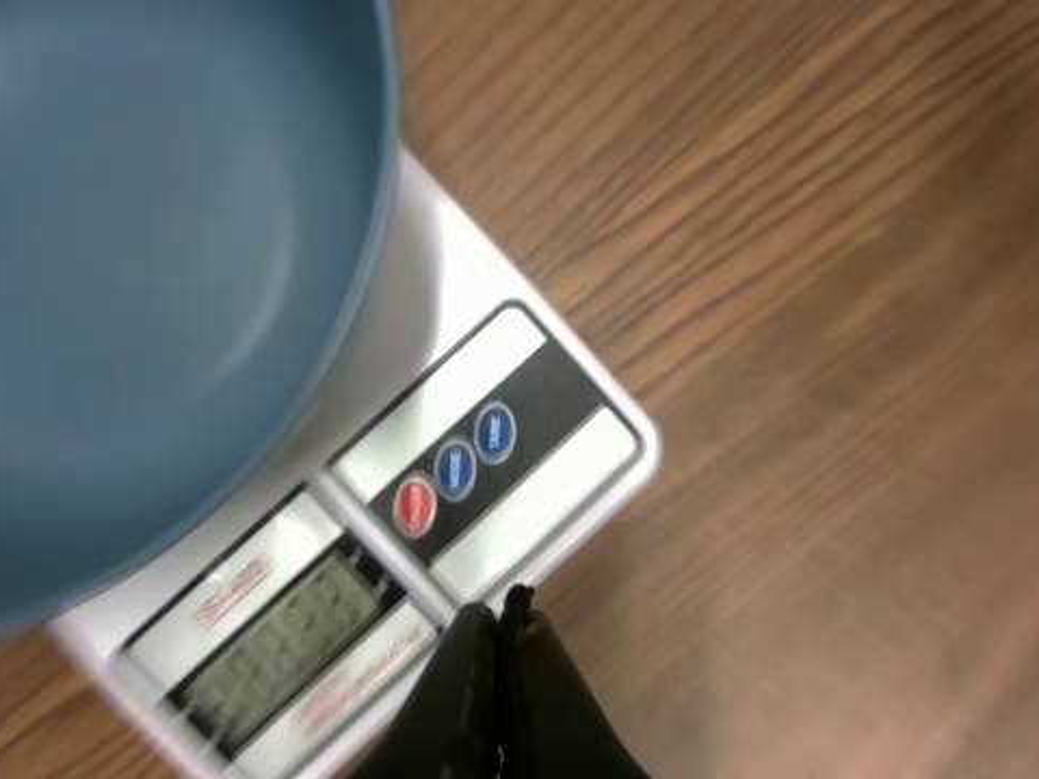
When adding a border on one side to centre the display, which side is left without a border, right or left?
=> right
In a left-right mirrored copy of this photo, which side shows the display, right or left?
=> right
